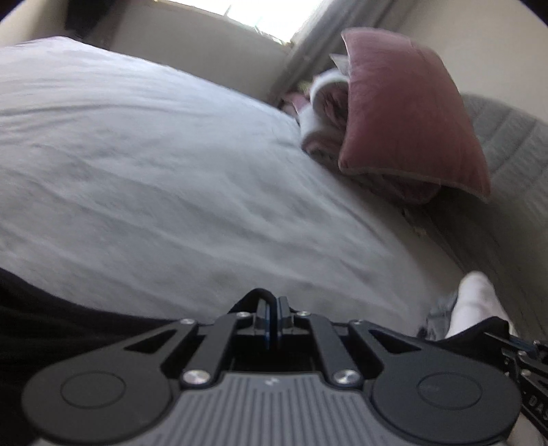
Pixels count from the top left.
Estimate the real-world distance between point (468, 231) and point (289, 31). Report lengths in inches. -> 86.4
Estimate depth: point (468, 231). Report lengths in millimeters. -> 609
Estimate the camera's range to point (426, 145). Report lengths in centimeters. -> 47.6
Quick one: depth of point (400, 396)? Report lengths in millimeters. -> 49
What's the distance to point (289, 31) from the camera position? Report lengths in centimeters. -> 170.9
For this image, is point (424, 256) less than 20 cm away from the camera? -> No
